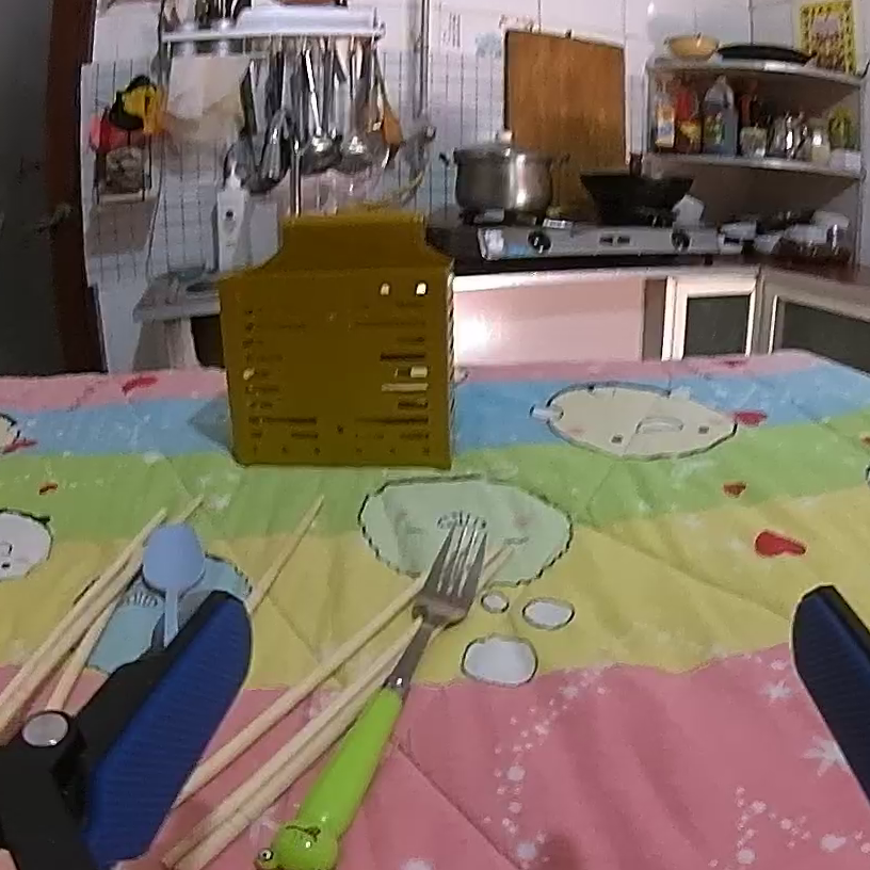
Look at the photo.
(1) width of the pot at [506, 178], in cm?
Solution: 23.0 cm
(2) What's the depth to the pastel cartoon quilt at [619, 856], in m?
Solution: 0.155 m
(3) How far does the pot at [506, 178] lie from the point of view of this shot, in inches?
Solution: 59.5 in
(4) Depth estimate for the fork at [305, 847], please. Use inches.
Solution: 5.8 in
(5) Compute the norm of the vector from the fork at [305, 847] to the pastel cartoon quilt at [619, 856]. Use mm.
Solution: 90 mm
